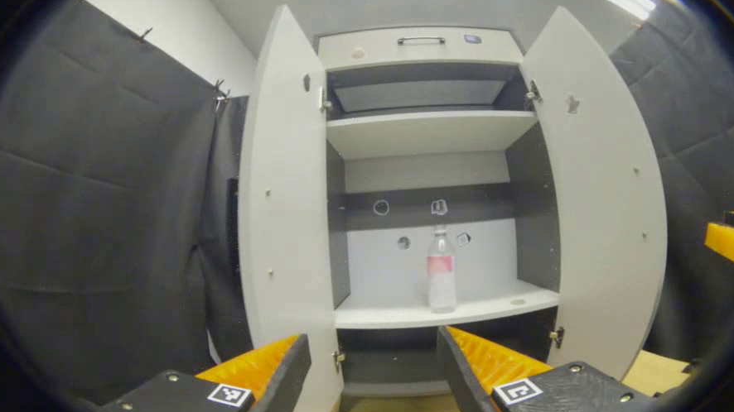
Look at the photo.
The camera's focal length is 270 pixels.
Of the spot at column 462, row 166 and the spot at column 308, row 95, which lies nearer to the camera?
1) the spot at column 308, row 95
2) the spot at column 462, row 166
1) the spot at column 308, row 95
How far are the spot at column 268, row 91 and the spot at column 486, row 199 from each other?
1) 328 centimeters
2) 68 centimeters
3) 115 centimeters
4) 194 centimeters
2) 68 centimeters
Compute the depth of the spot at column 212, row 337 in camera coordinates.
1) 87 centimeters
2) 161 centimeters
1) 87 centimeters
